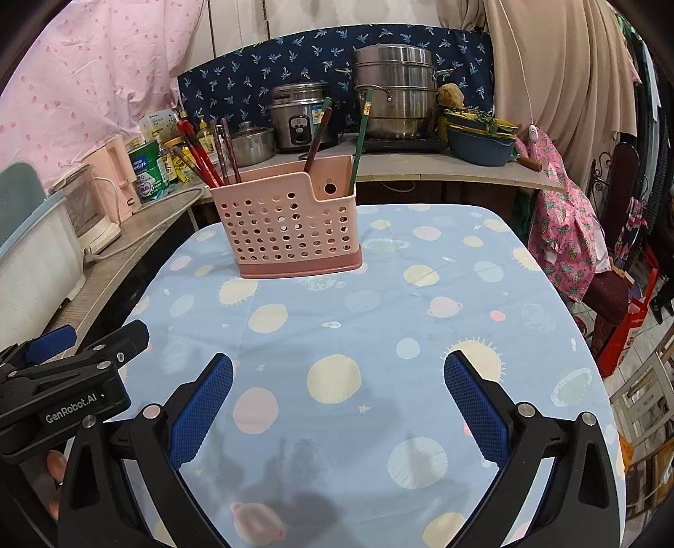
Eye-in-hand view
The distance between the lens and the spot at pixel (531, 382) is 194 mm.
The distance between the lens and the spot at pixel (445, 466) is 159 mm.
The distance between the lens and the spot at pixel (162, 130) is 796 mm.
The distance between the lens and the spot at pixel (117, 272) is 332 mm.
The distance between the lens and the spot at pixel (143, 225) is 477 mm.
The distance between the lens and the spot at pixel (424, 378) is 225 mm.
